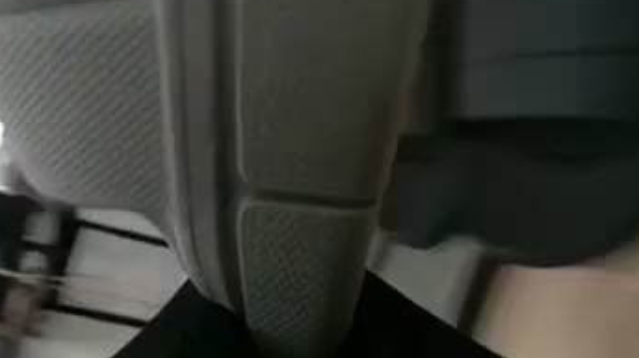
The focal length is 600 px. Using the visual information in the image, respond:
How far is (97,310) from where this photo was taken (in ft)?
10.915

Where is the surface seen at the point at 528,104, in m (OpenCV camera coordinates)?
(0.079, -0.029, 0.245)

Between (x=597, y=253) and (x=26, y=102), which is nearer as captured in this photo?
(x=26, y=102)

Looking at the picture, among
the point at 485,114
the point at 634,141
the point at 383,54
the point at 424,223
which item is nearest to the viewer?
the point at 383,54

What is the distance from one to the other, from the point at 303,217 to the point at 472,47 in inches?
8.90

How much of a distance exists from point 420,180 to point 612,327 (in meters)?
0.174

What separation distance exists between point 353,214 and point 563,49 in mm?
195

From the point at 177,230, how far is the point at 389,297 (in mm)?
30

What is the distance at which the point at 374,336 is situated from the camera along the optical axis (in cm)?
7.3

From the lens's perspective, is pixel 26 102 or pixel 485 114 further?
pixel 485 114

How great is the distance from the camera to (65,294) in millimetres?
3208

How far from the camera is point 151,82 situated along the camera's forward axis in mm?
60

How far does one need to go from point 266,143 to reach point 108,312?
3603 mm

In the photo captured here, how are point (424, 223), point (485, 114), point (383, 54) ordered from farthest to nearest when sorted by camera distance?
point (424, 223) → point (485, 114) → point (383, 54)

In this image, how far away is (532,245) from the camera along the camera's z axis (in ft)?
0.862

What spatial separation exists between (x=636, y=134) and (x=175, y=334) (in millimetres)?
210

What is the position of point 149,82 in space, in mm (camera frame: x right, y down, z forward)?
(-18, -10, 60)

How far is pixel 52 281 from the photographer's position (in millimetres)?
2966

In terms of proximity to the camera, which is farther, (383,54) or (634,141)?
(634,141)

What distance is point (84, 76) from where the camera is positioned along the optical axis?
61mm

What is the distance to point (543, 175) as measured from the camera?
266 millimetres

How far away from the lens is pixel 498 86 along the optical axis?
10.20 inches

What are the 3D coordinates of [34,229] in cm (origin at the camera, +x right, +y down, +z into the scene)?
(-146.2, 26.0, 290.5)
